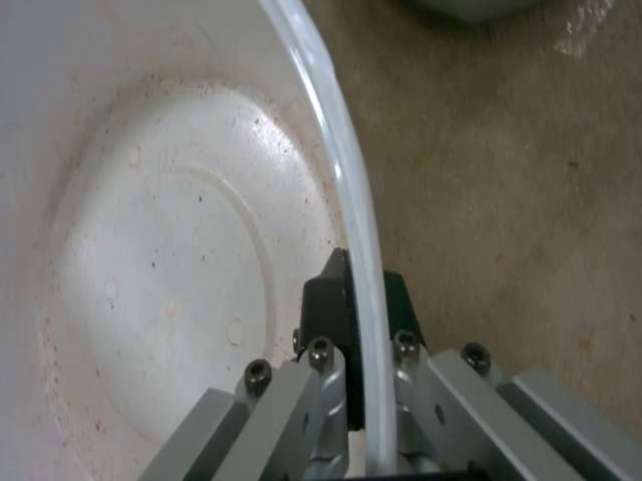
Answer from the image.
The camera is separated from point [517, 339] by 62.4 cm.
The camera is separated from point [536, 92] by 55.6 cm.
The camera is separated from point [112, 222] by 19.4 cm.
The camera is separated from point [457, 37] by 57.7 cm.
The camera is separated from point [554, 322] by 60.0 cm.
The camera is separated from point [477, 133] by 59.0 cm.
